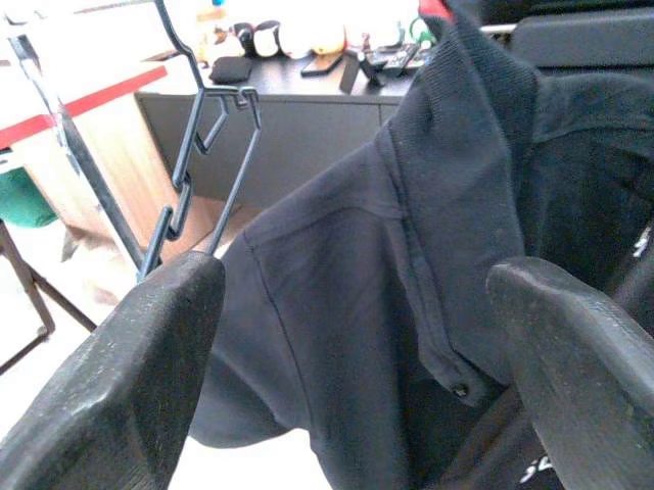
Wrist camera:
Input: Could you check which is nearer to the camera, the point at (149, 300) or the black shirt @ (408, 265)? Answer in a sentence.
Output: The closer one is the point at (149, 300).
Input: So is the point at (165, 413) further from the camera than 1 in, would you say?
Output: Yep.
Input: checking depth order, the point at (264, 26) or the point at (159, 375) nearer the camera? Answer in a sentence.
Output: Pretty sure it's the point at (159, 375).
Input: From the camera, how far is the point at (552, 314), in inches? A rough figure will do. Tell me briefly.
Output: 3 in from the camera.
